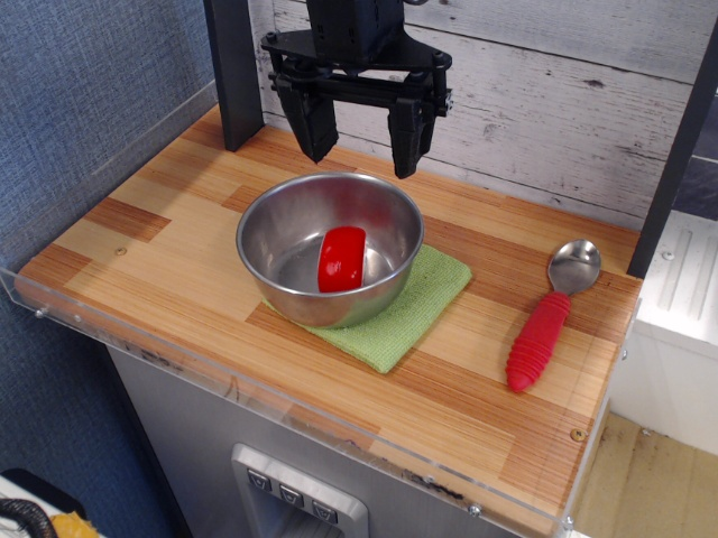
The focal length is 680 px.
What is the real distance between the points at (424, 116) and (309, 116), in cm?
6.6
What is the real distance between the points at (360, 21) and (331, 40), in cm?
1.9
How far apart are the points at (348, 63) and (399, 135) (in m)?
0.043
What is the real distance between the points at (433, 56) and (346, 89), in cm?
5.1
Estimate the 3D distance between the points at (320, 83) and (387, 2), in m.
0.053
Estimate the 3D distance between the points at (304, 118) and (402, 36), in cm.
6.6
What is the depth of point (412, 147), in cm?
34.2
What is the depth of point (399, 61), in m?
0.320
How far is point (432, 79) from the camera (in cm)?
32.1
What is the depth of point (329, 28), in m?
0.317
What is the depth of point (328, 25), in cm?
31.6
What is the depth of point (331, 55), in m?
0.328
